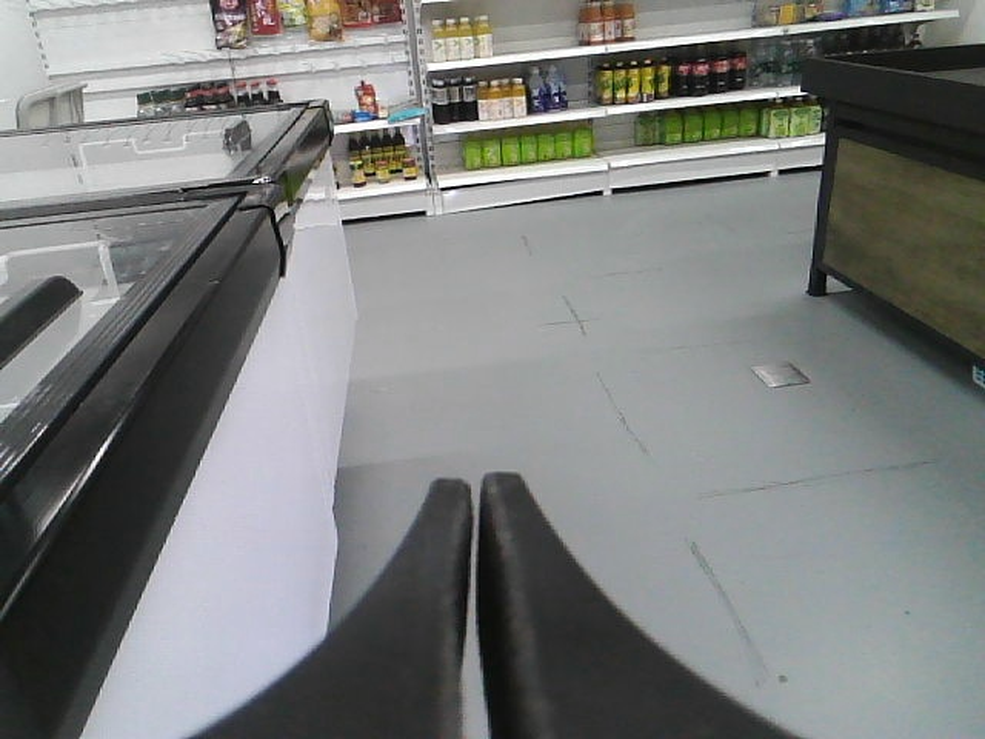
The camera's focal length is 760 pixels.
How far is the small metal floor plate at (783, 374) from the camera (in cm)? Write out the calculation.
Physical span: about 12.2 cm
Edge pixels: (759, 377), (803, 372)
Span in the image = sqrt((803 - 759)^2 + (377 - 372)^2) = 44 px
Depth = focal length * physical span / span in the image = 760 * 12.2 / 44 = 210.7 cm
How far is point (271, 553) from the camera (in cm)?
71.8
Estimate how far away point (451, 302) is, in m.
2.778
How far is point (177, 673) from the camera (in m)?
0.459
